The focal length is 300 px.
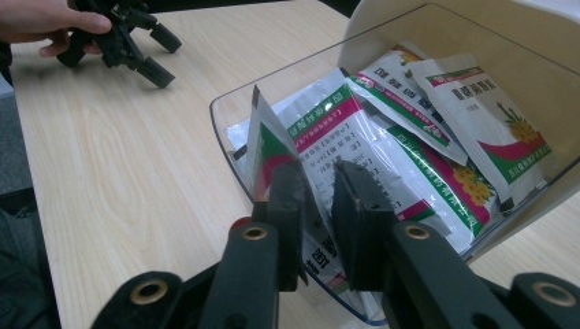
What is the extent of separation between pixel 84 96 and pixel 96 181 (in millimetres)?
139

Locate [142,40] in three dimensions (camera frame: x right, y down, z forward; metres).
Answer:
(-0.222, -0.190, 0.449)

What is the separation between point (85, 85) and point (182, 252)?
26.6 cm

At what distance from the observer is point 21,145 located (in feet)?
3.31

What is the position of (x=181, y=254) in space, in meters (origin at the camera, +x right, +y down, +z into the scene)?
(-0.087, 0.071, 0.239)

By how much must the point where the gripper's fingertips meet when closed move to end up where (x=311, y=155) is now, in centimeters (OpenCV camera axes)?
(0.1, -1.3, 2.1)

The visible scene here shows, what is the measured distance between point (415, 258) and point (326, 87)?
0.302ft

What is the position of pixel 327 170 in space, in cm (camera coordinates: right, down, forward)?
(1.7, 0.2, 13.1)

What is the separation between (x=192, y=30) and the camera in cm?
49.5

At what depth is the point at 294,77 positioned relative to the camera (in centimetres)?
16.0

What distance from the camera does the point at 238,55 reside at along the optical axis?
18.20 inches

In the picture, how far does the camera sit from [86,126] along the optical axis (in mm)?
317

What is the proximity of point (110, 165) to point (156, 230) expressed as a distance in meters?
0.09

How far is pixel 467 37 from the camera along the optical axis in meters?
0.18

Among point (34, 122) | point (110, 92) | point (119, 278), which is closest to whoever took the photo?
point (119, 278)

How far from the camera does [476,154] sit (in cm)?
13.5

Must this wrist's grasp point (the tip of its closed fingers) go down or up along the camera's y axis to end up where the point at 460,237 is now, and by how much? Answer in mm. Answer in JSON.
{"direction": "down", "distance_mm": 21}

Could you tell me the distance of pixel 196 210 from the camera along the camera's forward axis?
26.8 centimetres

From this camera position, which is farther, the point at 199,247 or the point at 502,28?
the point at 199,247

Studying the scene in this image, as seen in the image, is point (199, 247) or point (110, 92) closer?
point (199, 247)

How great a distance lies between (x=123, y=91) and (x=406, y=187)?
1.206 ft

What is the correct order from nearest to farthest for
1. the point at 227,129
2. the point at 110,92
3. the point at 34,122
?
the point at 227,129 < the point at 34,122 < the point at 110,92

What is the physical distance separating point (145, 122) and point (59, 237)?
5.81 inches

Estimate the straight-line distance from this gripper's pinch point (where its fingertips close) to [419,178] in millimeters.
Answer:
49

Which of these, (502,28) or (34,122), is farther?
(34,122)

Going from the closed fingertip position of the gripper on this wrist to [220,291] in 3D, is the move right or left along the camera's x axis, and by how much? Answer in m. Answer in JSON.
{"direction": "left", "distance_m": 0.021}

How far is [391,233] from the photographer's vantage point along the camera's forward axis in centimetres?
7.2
